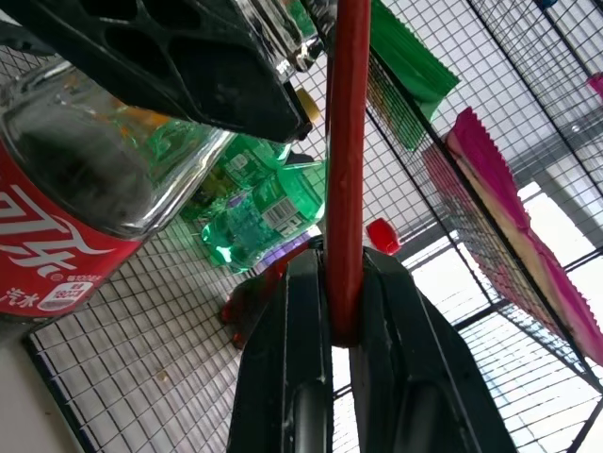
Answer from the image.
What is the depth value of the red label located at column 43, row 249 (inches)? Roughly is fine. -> Maybe 4 in.
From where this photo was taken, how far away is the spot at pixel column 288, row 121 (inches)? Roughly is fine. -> Depth: 3 in.
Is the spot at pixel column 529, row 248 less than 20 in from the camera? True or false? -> true
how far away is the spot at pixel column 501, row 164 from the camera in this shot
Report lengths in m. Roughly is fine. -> I'd estimate 0.18 m.
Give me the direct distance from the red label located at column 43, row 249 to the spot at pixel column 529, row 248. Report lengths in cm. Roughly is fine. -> Close to 20 cm.
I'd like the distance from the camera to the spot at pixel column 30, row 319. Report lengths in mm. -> Close to 114 mm.
